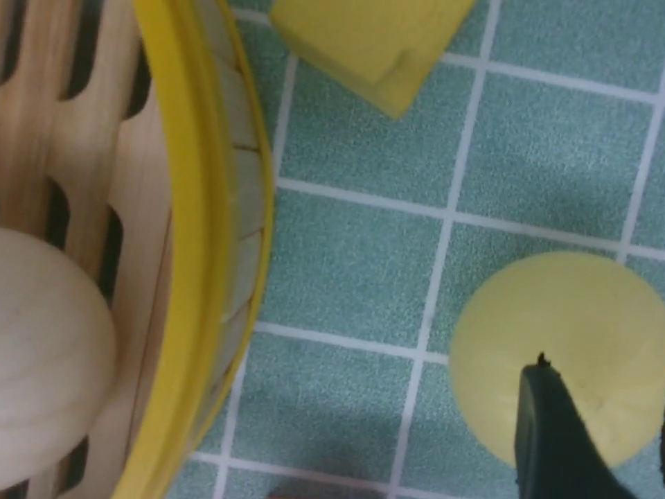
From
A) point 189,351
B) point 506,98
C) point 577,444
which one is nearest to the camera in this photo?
point 577,444

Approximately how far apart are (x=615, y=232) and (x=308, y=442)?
105 mm

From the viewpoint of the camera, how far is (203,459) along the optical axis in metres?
0.183

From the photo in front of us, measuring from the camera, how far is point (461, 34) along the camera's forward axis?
16.8cm

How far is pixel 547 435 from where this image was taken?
0.085 m

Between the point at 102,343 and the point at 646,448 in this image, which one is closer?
the point at 102,343

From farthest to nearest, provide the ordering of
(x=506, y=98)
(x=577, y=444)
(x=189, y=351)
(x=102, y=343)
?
(x=506, y=98), (x=102, y=343), (x=189, y=351), (x=577, y=444)

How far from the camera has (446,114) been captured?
0.171 meters

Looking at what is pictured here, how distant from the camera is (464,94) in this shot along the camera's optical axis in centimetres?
17.0

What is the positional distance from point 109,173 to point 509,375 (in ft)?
0.329

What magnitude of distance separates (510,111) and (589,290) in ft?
0.185

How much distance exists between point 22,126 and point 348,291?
0.089 m

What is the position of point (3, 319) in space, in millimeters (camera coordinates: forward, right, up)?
(116, -59, -13)

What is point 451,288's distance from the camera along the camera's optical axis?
0.175 metres

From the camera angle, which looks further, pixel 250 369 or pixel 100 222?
pixel 250 369

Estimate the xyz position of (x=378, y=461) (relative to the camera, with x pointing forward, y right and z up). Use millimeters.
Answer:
(180, 13, -61)

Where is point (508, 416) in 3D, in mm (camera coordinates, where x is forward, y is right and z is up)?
(143, 41, -39)

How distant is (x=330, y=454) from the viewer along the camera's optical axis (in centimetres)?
18.1

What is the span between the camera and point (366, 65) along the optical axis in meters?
0.136

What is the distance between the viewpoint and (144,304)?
0.142 metres

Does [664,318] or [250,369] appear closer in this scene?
[664,318]

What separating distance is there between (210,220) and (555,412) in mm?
64

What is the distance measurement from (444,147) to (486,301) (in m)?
0.048
